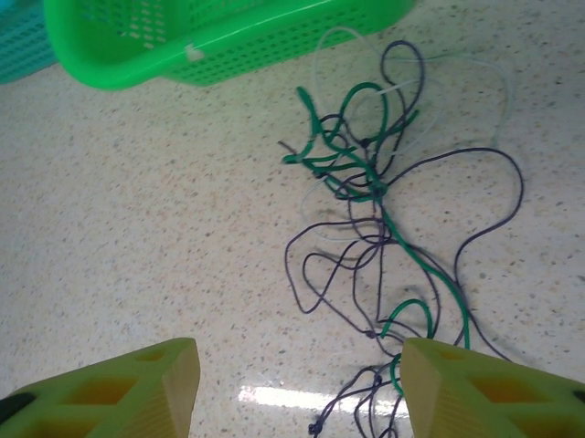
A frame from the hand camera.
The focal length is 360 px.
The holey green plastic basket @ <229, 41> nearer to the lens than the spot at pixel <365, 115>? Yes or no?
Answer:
yes
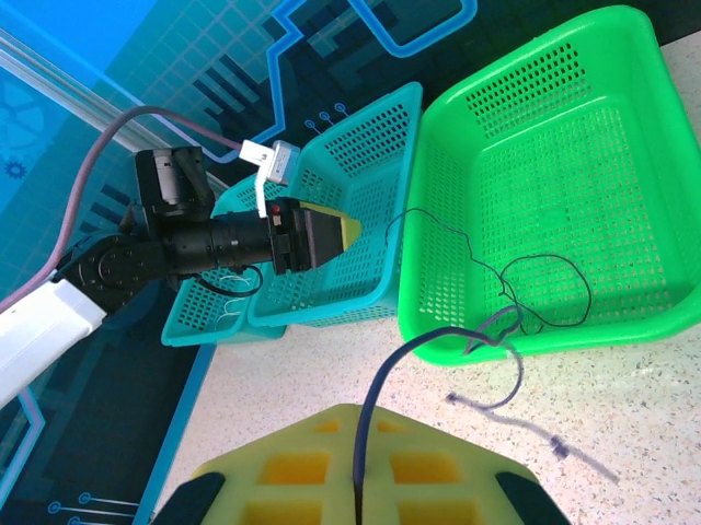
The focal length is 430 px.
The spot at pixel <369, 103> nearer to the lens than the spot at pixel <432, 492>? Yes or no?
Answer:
no
